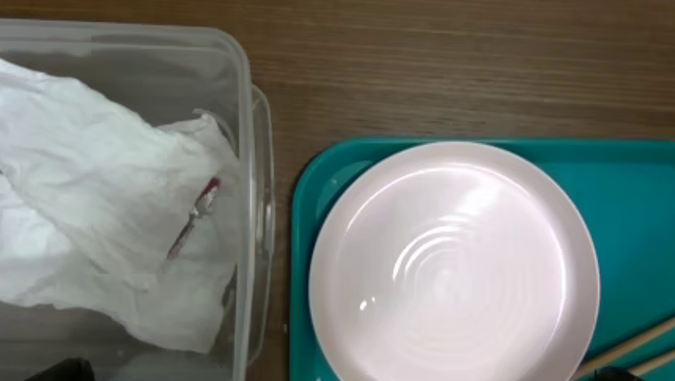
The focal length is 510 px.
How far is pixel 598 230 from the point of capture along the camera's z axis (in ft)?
1.136

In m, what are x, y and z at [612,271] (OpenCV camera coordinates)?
(0.189, 0.056, 0.345)

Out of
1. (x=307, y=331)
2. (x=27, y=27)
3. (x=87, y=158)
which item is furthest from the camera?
(x=307, y=331)

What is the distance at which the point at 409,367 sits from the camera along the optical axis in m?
0.335

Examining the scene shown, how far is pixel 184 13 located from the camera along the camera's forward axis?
35.0cm

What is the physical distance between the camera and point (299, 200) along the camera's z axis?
0.331 metres

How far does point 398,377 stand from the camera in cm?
33.4

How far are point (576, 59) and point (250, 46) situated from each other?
22.6 cm

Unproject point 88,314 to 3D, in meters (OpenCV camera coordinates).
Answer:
(-0.163, 0.081, 0.334)

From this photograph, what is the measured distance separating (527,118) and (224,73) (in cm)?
20.5

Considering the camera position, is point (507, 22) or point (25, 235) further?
point (507, 22)

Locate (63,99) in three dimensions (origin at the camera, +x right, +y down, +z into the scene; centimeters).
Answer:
(-15.2, -5.0, 28.6)

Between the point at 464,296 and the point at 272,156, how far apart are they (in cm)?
15.9

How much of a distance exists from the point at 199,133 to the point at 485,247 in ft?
0.656

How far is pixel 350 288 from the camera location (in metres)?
0.336

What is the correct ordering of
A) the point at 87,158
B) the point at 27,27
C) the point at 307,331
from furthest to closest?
the point at 307,331 > the point at 87,158 > the point at 27,27

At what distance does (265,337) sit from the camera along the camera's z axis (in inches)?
13.37

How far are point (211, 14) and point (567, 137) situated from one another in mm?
258

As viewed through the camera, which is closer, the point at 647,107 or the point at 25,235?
the point at 25,235

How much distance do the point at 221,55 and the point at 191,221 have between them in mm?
105

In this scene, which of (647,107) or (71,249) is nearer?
(71,249)

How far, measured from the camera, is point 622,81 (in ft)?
1.169

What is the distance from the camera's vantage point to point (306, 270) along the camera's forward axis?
0.336m
